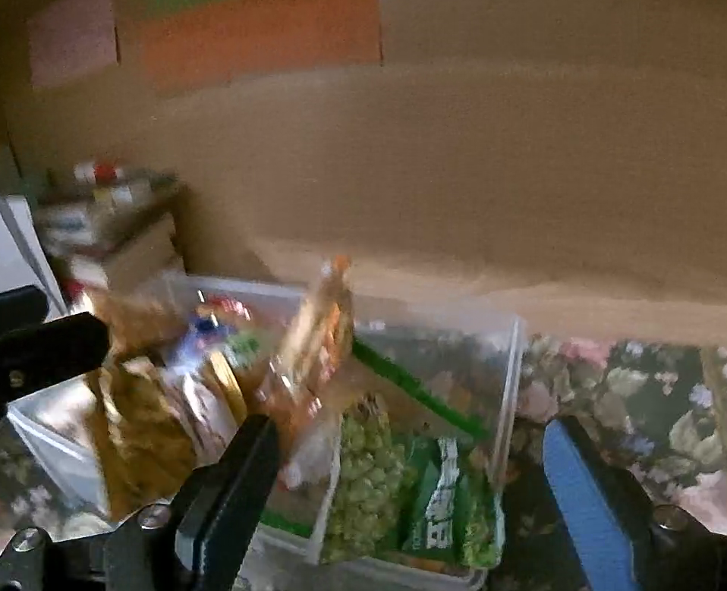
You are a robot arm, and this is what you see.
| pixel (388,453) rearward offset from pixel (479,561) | 1 inch |
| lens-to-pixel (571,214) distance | 11 inches |
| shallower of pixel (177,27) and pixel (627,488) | pixel (627,488) |
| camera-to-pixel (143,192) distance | 14 inches |
